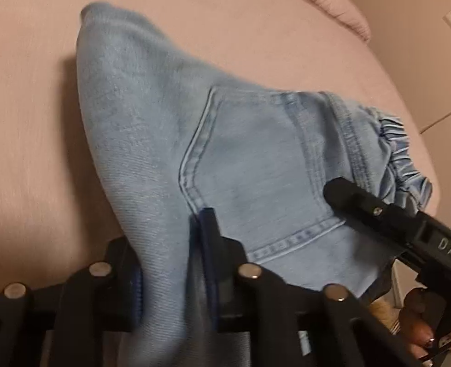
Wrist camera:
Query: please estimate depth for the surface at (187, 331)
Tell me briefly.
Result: Roughly 0.094 m.
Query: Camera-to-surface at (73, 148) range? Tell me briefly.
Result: About 0.159 m from the camera.
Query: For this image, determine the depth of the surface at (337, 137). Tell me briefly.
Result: 0.196 m from the camera.
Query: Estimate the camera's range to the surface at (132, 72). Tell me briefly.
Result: Around 0.131 m.
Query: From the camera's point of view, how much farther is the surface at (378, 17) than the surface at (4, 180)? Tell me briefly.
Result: The surface at (378, 17) sits 1.052 m further back.
